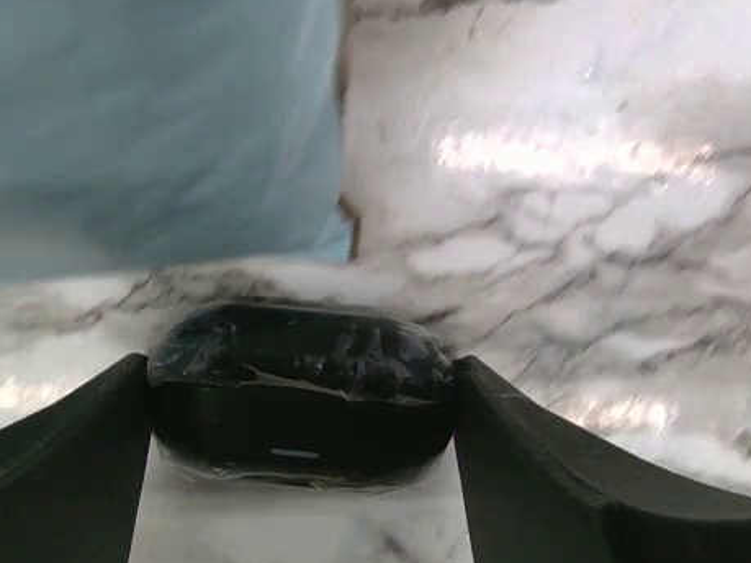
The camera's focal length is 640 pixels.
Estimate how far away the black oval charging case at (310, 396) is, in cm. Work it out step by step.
True span ≈ 6.4 cm
Endpoints: (147, 379), (455, 411)
Apparent span = √((455 − 147)² + (411 − 379)²) = 310 px
Depth = focal length × true span ÷ apparent span = 640 × 6.4 ÷ 310 = 13.2 cm
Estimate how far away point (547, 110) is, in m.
0.144
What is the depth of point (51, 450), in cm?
9.2
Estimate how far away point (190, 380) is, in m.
0.128
